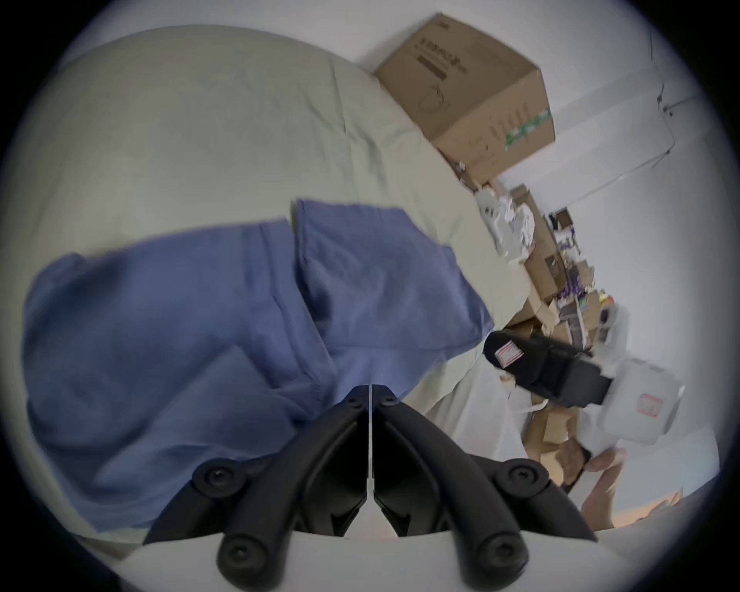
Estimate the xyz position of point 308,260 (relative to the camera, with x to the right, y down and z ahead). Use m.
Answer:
(-0.047, -0.028, 0.161)

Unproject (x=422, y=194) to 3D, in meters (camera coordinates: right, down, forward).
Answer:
(0.093, -0.184, 0.360)

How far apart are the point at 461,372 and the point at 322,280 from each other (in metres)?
0.223

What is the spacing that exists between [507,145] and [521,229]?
36.1 cm

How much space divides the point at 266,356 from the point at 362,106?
531mm

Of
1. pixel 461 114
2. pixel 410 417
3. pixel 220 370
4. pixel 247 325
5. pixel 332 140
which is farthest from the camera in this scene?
pixel 461 114

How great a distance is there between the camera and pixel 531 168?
164.0cm

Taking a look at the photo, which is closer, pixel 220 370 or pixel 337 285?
pixel 220 370

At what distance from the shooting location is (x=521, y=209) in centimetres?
101.3

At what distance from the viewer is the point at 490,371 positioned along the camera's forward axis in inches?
11.91

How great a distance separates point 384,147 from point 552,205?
2.641m

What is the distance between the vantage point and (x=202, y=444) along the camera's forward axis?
0.258ft

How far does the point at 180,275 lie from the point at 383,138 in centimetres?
40.9

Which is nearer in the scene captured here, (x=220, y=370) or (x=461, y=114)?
(x=220, y=370)

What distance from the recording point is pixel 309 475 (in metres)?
0.048

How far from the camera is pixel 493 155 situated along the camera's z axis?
70.3 centimetres

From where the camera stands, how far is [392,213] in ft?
0.873

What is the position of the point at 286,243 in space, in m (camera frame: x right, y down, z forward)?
(-0.065, -0.041, 0.159)

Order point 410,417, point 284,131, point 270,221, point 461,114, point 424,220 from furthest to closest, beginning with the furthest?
point 461,114, point 424,220, point 284,131, point 270,221, point 410,417

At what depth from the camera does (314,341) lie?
0.140m

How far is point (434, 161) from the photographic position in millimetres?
509

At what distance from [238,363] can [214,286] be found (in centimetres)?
5.0

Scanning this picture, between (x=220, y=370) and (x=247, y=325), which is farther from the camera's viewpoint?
(x=247, y=325)
